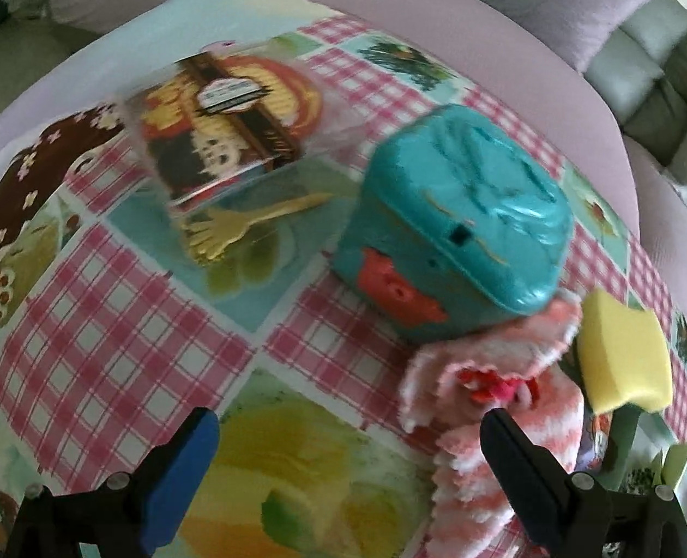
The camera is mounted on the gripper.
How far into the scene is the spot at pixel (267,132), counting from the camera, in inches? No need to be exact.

5 in

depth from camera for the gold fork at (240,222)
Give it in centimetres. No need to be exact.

17 cm

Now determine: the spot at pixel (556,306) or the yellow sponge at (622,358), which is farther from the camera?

The yellow sponge at (622,358)

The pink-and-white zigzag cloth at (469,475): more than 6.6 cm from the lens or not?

Yep

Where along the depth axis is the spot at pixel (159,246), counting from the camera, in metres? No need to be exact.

0.16 m

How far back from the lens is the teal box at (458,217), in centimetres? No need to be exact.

10 cm

